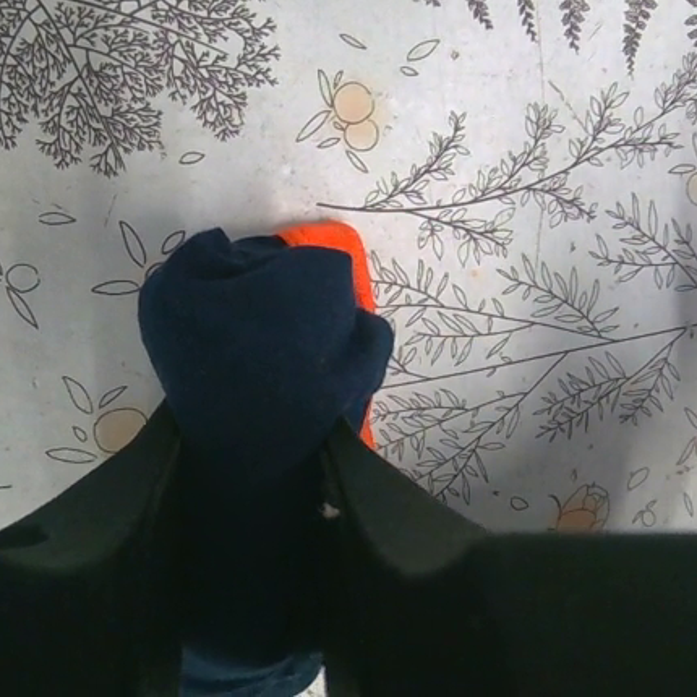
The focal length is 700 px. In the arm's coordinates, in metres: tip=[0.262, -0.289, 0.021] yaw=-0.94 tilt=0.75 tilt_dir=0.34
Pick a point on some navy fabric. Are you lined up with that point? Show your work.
Navy fabric: at (269, 349)
Where the gripper would land if lowered straight down: (235, 379)
Offset right in the image ≈ -0.007 m (measured in the arm's xy plane; from this camera angle, the point appears right of the landing spot)
Offset up in the image ≈ 0.019 m
Image right, in the arm's axes = (cos(yaw), sin(yaw)) = (cos(-0.94), sin(-0.94)) = (0.590, -0.808)
Image up, in the arm's axes = (-sin(yaw), cos(yaw)) = (0.808, 0.590)
Move = offset right × image right + offset up × image up = -0.007 × (0.590, -0.808) + 0.019 × (0.808, 0.590) = (0.011, 0.017) m
Goal = tip + move = (0.262, -0.289) + (0.011, 0.017) = (0.273, -0.272) m
Length of the move = √(0.011² + 0.017²) = 0.02025 m
Lined up (within 0.02 m)? 0.02025 ≥ 0.02, so no
